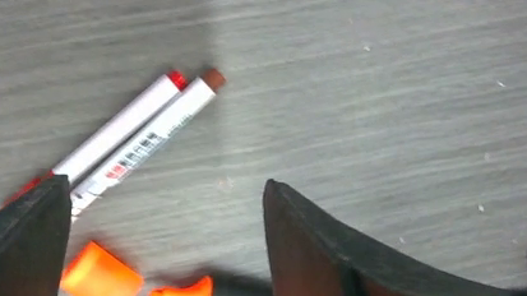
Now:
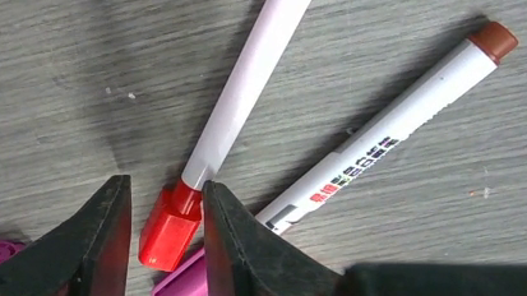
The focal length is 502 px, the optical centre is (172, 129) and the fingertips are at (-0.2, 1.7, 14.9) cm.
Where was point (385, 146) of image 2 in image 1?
[151, 139]
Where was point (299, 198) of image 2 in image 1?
[98, 175]
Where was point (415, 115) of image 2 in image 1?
[168, 119]
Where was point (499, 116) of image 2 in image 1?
[224, 121]
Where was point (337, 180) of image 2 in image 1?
[123, 162]
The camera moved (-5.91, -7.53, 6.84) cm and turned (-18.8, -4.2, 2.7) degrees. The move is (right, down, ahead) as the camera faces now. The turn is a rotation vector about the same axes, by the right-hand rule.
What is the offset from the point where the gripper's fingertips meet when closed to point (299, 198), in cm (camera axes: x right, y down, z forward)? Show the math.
Match in image 1: (98, 175)
Lens distortion: small
Without the rotation = (98, 175) rotated by (18.8, 4.2, -2.7) degrees = (133, 11)
Disparity in y = 11 − 198 = -187 px
Pixels from centre = 11 − 129 = -118 px
Depth = (focal length × move down − pixels from centre × move ahead) / disparity = (502 × (-7.53) − (-118) × 6.84) / (-187) = (-3780.06 − (-807.12)) / (-187) = -2972.94 / (-187) = 15.9 cm
Right of the camera = (x − centre x) × depth / focal length = (299 − 172) × 15.9 / 502 = 4.0 cm
Down from the camera = (y − centre y) × depth / focal length = (198 − 129) × 15.9 / 502 = 2.2 cm
Offset = (right, down, depth) − fingertips = (4.0, 2.2, 15.9) − (-0.2, 1.7, 14.9) = (4.2, 0.5, 1.0) cm
Between the fingers? maybe
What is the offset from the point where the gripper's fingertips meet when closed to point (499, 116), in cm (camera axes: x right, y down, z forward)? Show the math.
Match in image 1: (224, 121)
Lens distortion: small
Without the rotation = (224, 121) rotated by (18.8, 4.2, -2.7) degrees = (262, -56)
Disparity in x = 262 − 499 = -237 px
Pixels from centre = 262 − 172 = 90 px
Depth = (focal length × move right − pixels from centre × move ahead) / disparity = (502 × (-5.91) − 90 × 6.84) / (-237) = (-2966.82 − 615.6) / (-237) = -3582.42 / (-237) = 15.1 cm
Right of the camera ≈ 10.0 cm
Down from the camera ≈ -0.4 cm
Offset = (right, down, depth) − fingertips = (10.0, -0.4, 15.1) − (-0.2, 1.7, 14.9) = (10.2, -2.1, 0.2) cm
Between the fingers? no
